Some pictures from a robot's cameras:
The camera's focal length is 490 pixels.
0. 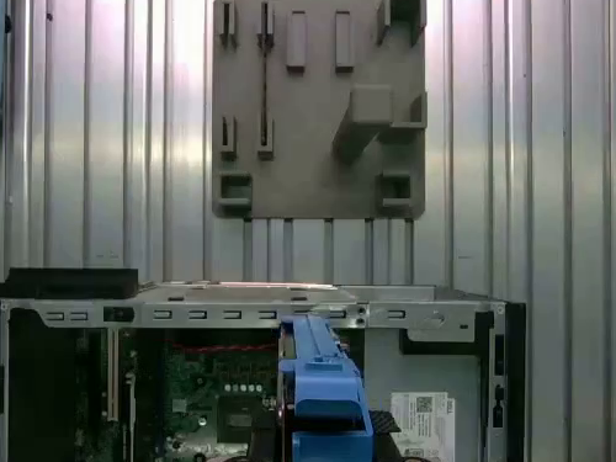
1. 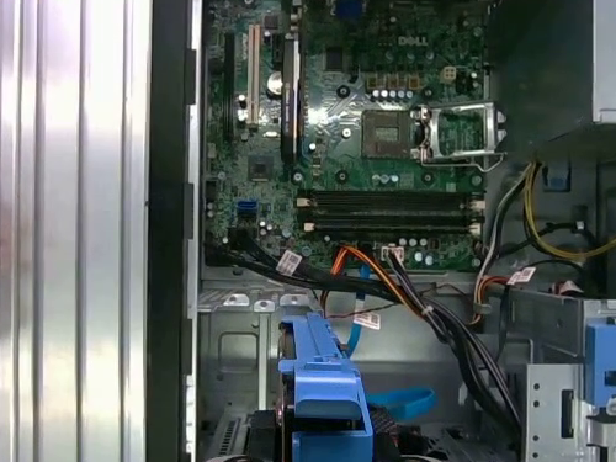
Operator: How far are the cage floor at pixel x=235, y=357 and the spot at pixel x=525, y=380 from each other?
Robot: 242 millimetres.
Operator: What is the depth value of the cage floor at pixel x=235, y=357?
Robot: 433 millimetres.
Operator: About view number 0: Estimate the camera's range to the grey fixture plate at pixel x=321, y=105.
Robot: 482 millimetres.
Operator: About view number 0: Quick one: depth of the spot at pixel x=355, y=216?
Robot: 483 millimetres.
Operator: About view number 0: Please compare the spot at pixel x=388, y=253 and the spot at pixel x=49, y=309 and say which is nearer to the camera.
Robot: The spot at pixel x=49, y=309.
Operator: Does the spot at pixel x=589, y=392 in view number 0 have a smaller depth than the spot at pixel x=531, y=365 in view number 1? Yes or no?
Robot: No.
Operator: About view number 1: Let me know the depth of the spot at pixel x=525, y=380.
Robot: 287 millimetres.
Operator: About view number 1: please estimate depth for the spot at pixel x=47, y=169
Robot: 438 millimetres.
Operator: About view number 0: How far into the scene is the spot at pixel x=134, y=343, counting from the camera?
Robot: 442 millimetres.
